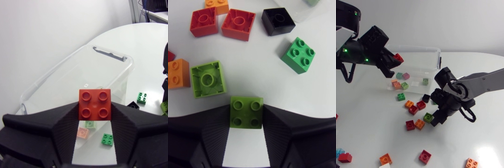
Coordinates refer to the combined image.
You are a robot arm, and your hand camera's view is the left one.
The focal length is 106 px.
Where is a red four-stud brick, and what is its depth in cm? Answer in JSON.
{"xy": [95, 102], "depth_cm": 10.0}
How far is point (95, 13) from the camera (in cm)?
74.7
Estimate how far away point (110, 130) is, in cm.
29.1
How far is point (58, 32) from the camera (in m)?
0.57
